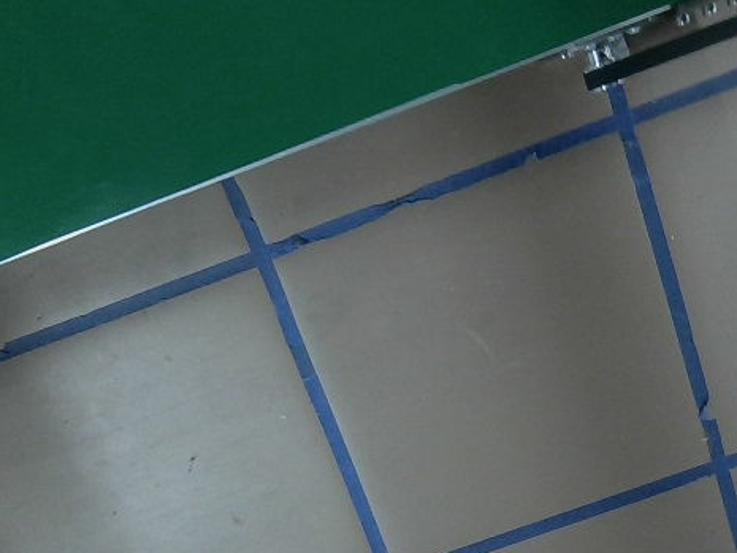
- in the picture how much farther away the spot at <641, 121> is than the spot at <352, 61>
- Approximately 3.0 inches.
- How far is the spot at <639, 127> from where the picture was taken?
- Approximately 18.1 inches.
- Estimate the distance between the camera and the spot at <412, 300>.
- Approximately 18.7 inches.
